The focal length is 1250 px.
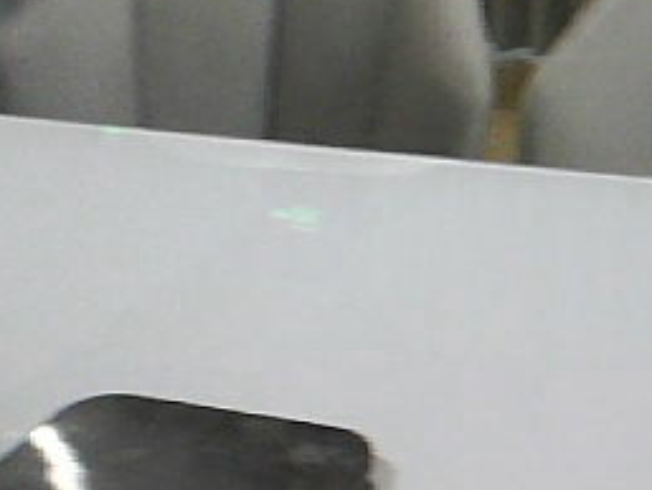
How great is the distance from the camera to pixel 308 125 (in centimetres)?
125.4

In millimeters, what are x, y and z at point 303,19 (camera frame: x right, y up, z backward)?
(-21, 219, -1247)

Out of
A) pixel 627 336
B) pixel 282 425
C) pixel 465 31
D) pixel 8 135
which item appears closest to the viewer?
pixel 282 425

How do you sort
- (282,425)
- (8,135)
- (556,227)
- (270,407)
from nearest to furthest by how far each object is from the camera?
(282,425)
(270,407)
(556,227)
(8,135)

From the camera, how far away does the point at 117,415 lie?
1.677 feet

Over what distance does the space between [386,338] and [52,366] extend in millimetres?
169

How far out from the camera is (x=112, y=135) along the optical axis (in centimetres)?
100.7

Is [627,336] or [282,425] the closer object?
[282,425]

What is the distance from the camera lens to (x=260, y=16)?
1270 mm

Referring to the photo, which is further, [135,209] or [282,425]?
[135,209]

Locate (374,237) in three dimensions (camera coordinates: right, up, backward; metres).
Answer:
(0.030, 0.005, -0.784)

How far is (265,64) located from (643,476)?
0.83 meters

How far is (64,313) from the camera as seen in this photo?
701 millimetres

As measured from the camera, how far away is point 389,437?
0.56 meters

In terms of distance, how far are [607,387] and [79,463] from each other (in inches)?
9.98

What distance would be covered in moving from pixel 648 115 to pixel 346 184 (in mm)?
357

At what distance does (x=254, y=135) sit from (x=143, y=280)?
56.5 centimetres

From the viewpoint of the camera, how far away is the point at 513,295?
69.2 cm

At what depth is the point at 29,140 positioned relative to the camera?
1.00m

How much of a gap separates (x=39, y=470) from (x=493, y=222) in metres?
0.40

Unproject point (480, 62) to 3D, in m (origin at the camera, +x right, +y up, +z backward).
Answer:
(0.136, 0.160, -1.100)

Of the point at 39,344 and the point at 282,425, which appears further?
the point at 39,344

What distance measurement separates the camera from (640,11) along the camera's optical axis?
1.09 metres
